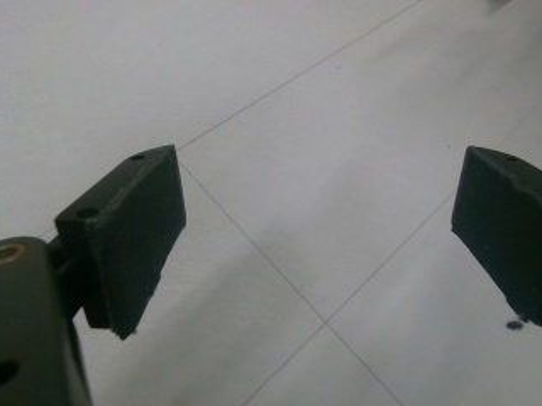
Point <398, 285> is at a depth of 5.3 in.
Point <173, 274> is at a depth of 5.3 in.
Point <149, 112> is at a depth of 6.7 in.
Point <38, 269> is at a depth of 2.6 in.
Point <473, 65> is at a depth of 7.6 in.
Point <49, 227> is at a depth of 5.6 in.
